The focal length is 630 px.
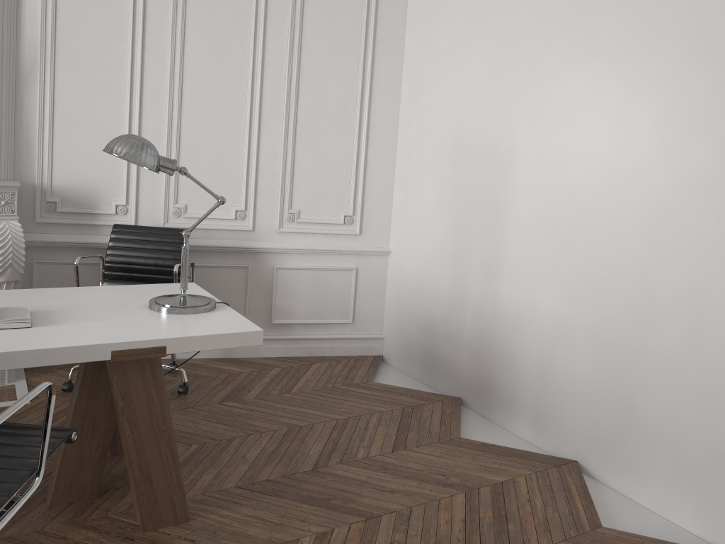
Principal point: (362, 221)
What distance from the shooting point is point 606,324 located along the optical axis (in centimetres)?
299

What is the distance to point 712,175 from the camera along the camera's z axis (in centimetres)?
256

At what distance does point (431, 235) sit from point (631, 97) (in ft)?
5.34

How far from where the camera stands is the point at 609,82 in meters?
2.99

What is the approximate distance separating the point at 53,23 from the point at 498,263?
304 centimetres

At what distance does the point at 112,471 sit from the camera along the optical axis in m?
2.70

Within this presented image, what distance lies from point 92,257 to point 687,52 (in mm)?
3537

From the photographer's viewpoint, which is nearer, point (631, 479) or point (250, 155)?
point (631, 479)

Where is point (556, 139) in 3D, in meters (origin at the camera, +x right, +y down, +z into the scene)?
(1.01, -0.43, 3.26)

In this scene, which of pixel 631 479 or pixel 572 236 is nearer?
pixel 631 479

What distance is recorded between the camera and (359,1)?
4.32 meters

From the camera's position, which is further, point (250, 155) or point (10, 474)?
point (250, 155)

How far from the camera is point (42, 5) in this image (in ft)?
12.4

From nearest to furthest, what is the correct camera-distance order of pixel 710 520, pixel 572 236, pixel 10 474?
pixel 10 474 → pixel 710 520 → pixel 572 236

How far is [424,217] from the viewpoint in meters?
4.21

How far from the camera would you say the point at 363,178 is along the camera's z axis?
4.46 metres

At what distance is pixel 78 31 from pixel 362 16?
6.02 feet

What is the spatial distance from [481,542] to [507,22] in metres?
2.67

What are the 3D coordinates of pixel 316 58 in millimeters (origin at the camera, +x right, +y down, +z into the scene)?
(-317, -1112, 4277)

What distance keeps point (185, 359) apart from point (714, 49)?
11.5 ft

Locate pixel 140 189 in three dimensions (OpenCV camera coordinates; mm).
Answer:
(-1440, -205, 4059)

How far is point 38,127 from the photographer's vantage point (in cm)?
384

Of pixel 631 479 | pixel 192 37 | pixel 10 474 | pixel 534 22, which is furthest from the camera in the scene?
pixel 192 37
